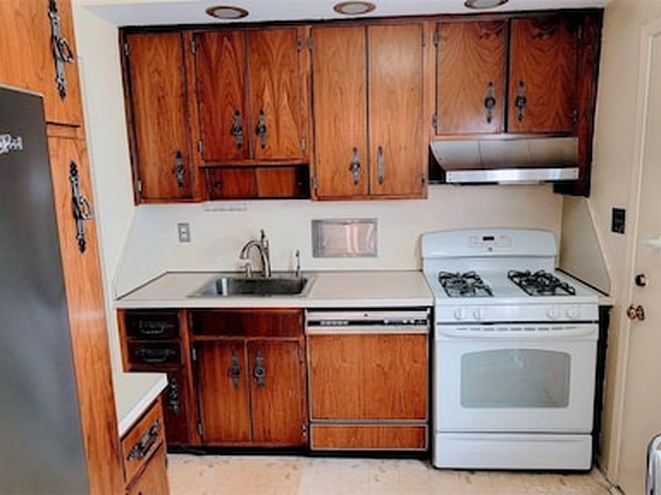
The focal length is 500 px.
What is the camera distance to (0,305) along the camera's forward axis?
0.76m

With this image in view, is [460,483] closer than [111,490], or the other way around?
[111,490]

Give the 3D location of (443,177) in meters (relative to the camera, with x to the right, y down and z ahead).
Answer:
(0.58, -0.36, 2.56)

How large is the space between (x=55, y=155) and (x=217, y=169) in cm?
192

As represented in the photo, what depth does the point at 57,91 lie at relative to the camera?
102 centimetres

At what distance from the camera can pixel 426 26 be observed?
250 cm

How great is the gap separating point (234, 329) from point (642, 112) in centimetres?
209

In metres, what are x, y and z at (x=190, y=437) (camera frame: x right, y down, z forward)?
(-0.75, 1.02, 2.70)

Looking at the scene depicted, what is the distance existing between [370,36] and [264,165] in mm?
882

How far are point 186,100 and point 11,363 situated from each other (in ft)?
6.99

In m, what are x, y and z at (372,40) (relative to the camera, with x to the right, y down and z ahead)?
(0.22, -1.05, 2.54)

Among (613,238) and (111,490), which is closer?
(111,490)

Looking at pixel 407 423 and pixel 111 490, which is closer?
pixel 111 490

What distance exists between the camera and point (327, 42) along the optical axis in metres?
2.56

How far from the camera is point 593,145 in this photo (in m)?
2.49

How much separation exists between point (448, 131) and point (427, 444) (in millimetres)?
1633

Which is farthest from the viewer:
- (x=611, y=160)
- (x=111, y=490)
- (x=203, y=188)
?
(x=203, y=188)

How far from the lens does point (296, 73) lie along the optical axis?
2595mm

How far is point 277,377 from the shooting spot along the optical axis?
8.54 ft

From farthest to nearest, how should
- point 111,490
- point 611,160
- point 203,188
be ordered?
point 203,188, point 611,160, point 111,490

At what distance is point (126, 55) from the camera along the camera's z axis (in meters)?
2.63

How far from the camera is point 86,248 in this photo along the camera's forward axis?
1.07 m

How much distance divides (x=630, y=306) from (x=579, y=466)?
0.87m
